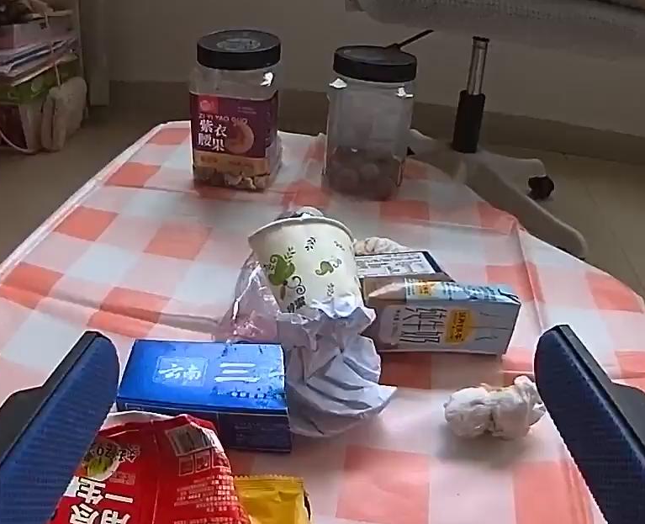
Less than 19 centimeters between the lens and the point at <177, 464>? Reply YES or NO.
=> NO
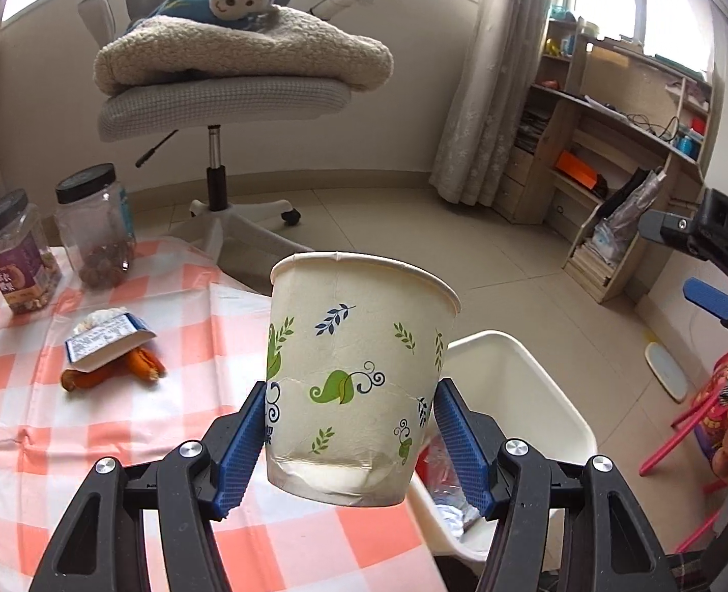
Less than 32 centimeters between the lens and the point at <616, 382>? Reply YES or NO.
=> NO
